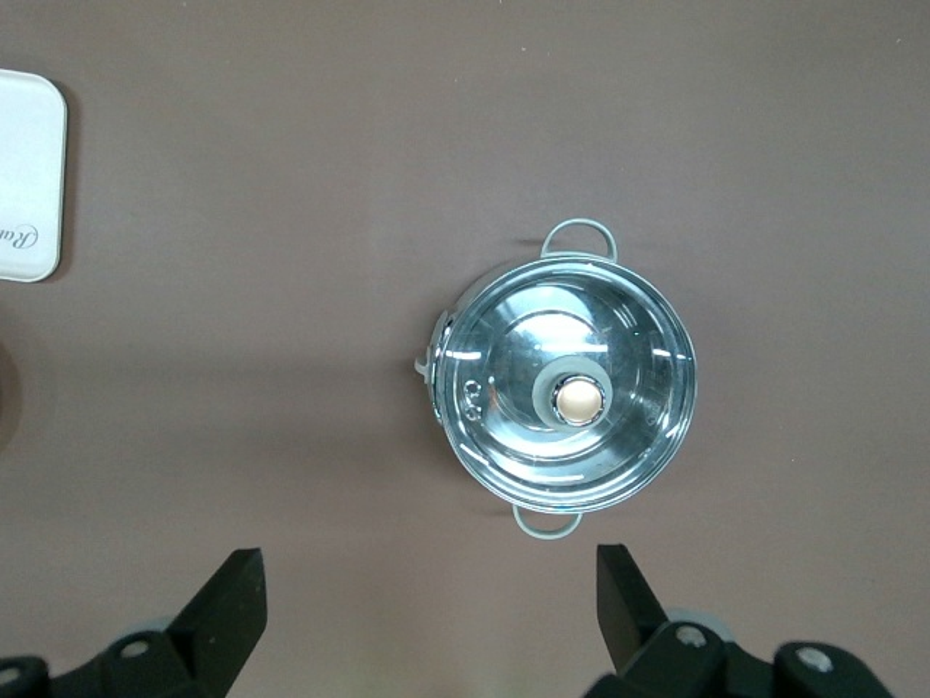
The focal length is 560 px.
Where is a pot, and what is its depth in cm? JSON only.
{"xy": [557, 370], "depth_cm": 48.6}
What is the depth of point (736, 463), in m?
0.667
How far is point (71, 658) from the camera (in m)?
0.681
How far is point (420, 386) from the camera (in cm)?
65.0
